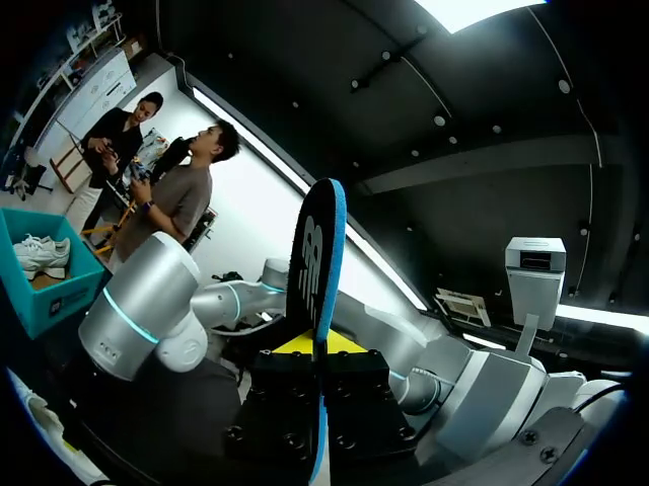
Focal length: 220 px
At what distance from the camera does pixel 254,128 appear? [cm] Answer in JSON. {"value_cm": 251.6}
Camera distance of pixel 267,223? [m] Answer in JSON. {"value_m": 3.075}
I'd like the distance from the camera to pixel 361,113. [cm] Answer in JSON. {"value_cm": 225.0}
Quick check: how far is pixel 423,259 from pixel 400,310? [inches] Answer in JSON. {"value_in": 48.8}
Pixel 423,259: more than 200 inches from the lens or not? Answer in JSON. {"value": false}
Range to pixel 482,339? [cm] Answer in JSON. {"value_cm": 312.5}
